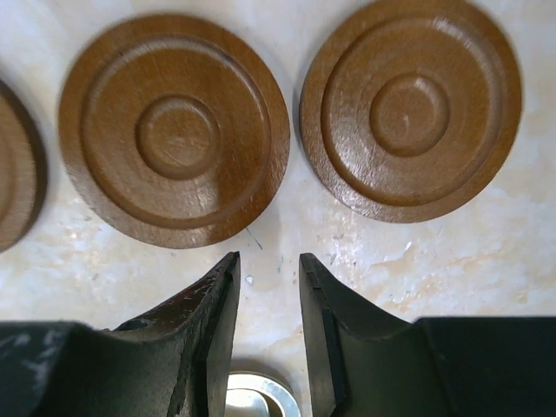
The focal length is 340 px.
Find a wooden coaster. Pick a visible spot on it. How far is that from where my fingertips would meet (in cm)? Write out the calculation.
Where the fingertips would meet: pixel (269, 257), depth ≈ 14.9 cm
Wooden coaster: pixel (412, 97), depth ≈ 16.6 cm
Forward = object depth - fingertip depth = 16.6 - 14.9 = 1.7 cm
Right of the fingertips ≈ 6.9 cm
Down from the fingertips ≈ -7.6 cm
Total distance = sqrt(forward^2 + right^2 + down^2) = sqrt(1.7^2 + 6.9^2 + (-7.6)^2) = 10.4 cm
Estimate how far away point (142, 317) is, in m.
0.078
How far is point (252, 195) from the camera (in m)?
0.170
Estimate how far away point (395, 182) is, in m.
0.174
